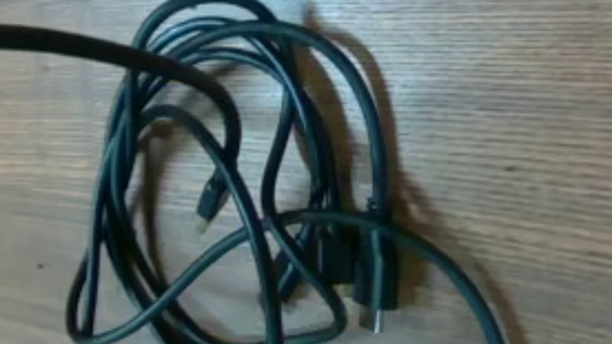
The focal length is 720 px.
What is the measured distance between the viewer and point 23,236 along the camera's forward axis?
1.352ft

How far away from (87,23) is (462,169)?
211 millimetres

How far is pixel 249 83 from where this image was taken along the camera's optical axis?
1.028 ft

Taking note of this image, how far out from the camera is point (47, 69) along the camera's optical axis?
0.387 m

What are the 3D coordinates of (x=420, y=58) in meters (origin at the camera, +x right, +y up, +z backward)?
(0.042, 0.042, -0.268)

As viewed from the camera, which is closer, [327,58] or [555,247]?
[555,247]

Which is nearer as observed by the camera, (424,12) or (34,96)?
(424,12)

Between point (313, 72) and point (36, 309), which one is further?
point (36, 309)

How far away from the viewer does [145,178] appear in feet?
1.158

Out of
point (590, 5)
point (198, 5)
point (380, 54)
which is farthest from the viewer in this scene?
point (198, 5)

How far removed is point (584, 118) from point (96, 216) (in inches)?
9.01

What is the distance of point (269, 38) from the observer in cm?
29.6

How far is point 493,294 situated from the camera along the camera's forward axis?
260mm

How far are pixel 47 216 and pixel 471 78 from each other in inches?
9.94

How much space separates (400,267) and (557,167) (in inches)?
2.80

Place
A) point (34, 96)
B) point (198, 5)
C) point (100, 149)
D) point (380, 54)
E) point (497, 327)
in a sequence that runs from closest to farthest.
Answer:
point (497, 327), point (380, 54), point (198, 5), point (100, 149), point (34, 96)

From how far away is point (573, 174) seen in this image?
9.52 inches

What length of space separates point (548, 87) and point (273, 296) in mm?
130

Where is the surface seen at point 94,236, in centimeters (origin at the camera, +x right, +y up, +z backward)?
(-10.5, -3.2, -35.5)

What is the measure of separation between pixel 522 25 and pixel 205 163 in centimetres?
15.3

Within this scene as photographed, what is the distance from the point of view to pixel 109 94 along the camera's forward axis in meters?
0.362

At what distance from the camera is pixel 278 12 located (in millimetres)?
301

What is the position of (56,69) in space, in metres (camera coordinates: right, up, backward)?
(-0.133, 0.054, -0.383)
